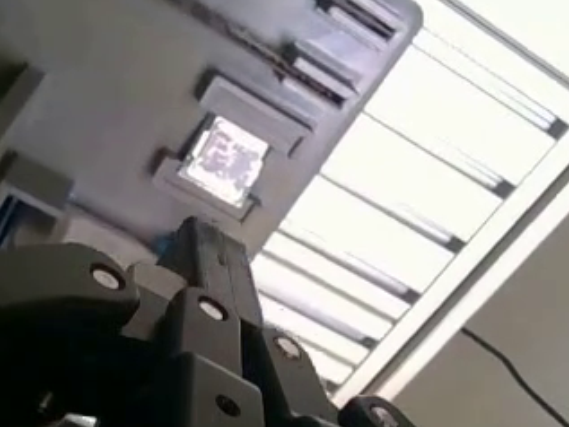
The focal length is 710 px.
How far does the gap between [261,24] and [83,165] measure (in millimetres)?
113

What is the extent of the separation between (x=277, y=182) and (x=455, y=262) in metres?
0.12

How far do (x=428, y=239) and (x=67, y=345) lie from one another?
33.3 centimetres

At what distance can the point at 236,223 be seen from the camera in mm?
381

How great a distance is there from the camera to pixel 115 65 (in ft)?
1.12

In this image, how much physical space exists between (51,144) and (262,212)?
11.5 cm

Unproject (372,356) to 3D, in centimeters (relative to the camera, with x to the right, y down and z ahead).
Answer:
(5.4, 8.9, 44.6)

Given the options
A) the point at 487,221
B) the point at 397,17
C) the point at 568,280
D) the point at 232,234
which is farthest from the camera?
the point at 568,280

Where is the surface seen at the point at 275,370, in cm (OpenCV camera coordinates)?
(-0.1, 2.5, 11.3)

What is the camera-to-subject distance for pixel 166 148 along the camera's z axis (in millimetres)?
362

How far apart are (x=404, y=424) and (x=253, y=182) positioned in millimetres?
261

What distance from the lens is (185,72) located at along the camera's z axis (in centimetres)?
34.6

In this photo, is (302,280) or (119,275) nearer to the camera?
(119,275)

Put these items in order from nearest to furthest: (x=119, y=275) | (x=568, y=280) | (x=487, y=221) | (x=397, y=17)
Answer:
(x=119, y=275) → (x=397, y=17) → (x=487, y=221) → (x=568, y=280)

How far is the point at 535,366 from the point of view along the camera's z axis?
3.929 feet

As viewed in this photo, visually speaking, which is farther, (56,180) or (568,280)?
(568,280)

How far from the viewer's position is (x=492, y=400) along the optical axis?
1.29m

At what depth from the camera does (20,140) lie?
35.0 cm

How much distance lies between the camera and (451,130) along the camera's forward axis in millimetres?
386

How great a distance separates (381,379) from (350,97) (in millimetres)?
192

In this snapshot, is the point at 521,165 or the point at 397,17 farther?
the point at 521,165

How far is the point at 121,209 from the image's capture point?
373 millimetres

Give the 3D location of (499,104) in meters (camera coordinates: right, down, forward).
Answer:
(0.107, -0.054, 0.382)
